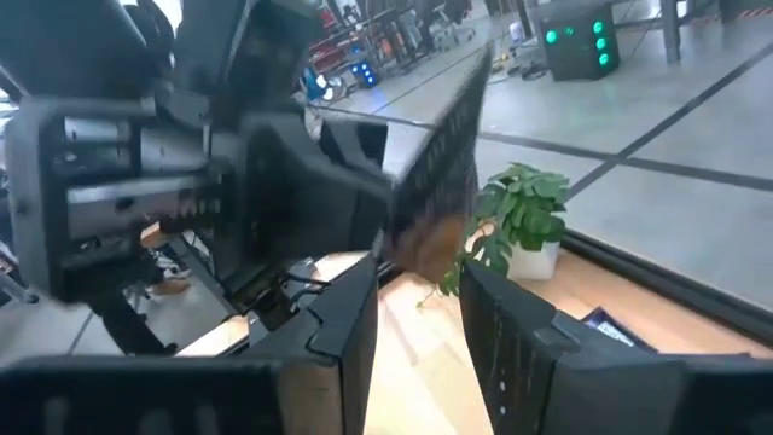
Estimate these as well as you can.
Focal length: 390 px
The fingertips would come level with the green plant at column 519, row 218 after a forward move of 11 inches.
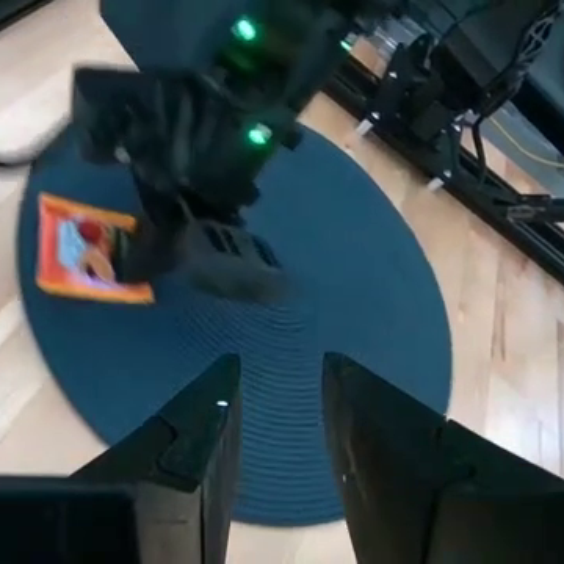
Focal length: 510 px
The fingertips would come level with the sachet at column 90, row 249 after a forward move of 9 inches.
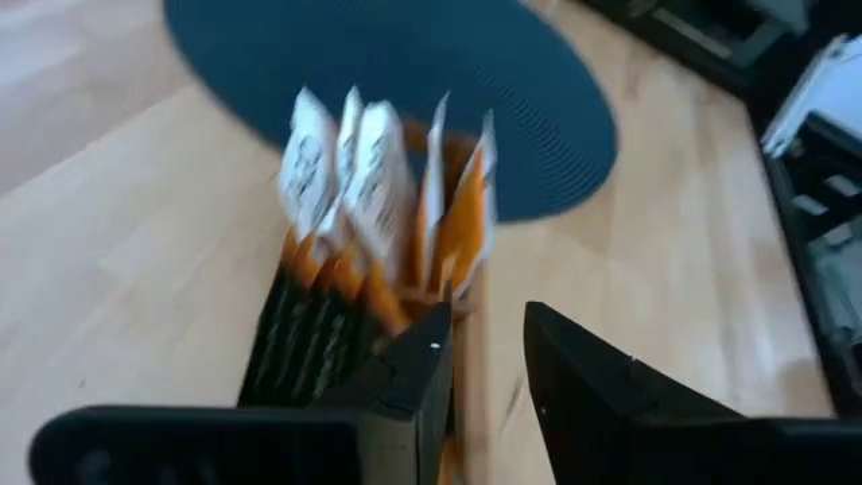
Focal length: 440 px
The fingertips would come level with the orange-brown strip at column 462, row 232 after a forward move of 2 inches.
